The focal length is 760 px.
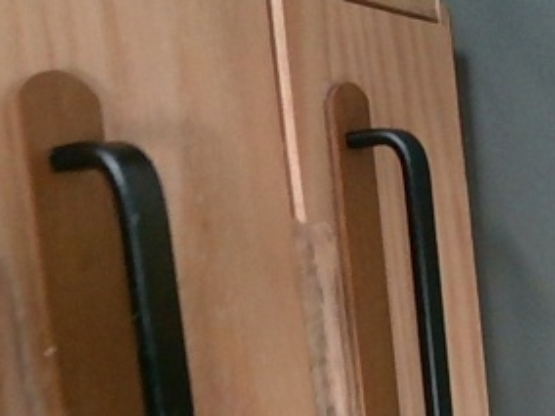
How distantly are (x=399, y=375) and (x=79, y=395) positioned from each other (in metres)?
0.169

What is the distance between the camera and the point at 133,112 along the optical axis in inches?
8.68

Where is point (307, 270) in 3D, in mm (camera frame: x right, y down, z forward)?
(11, 24, 281)

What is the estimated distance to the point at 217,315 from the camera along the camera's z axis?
238 mm

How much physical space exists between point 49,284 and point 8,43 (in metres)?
0.060

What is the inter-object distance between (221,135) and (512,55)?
226 mm

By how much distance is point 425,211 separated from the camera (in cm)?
31.5

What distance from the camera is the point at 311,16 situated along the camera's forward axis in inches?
11.81

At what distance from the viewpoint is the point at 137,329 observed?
0.186 meters

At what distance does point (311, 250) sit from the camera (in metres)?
0.284

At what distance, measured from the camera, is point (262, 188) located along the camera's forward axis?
265 mm

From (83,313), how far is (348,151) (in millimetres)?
147

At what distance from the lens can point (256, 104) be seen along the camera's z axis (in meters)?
0.269

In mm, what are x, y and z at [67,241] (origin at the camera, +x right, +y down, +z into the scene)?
(-54, 9, 193)

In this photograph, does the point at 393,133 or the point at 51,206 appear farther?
the point at 393,133

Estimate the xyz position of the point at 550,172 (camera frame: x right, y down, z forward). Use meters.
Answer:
(0.146, -0.019, 0.405)

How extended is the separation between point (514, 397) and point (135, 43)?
0.309 meters

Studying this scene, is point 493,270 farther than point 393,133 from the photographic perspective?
Yes

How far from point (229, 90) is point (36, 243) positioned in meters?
0.096

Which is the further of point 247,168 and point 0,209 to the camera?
point 247,168

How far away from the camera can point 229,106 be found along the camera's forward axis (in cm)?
25.6

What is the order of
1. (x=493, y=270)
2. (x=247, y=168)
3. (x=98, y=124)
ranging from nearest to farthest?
(x=98, y=124) → (x=247, y=168) → (x=493, y=270)

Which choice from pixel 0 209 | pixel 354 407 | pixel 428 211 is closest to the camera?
pixel 0 209
